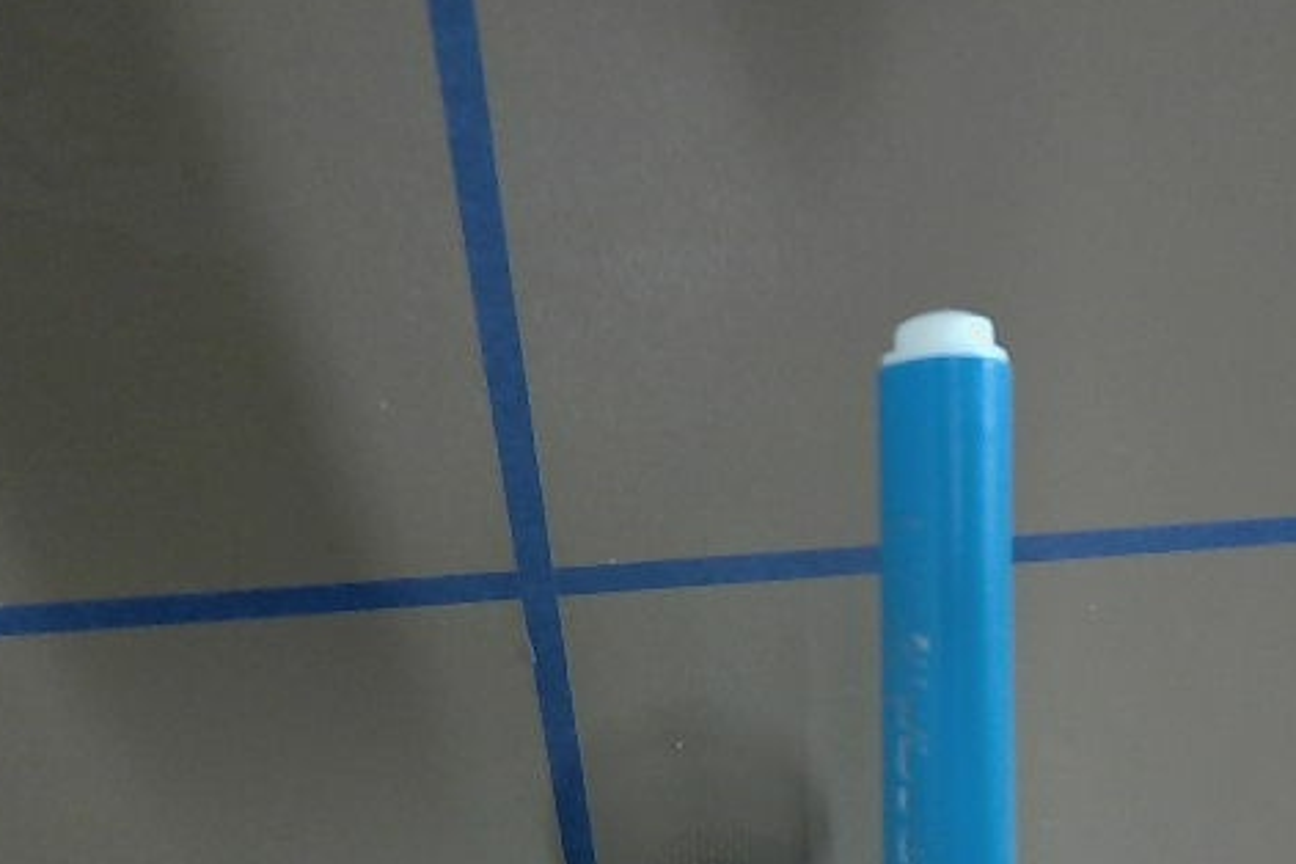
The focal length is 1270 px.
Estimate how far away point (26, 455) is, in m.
0.327
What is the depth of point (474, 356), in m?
0.329
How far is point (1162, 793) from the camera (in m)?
0.450
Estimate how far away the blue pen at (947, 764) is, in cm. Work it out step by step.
Real size ≈ 1.3 cm
Edge pixels: (885, 765), (1015, 764)
Apparent size = √((1015 - 885)² + (765 - 764)²) = 130 px
Depth = focal length · real size / apparent size = 1270 · 1.3 / 130 = 12.7 cm
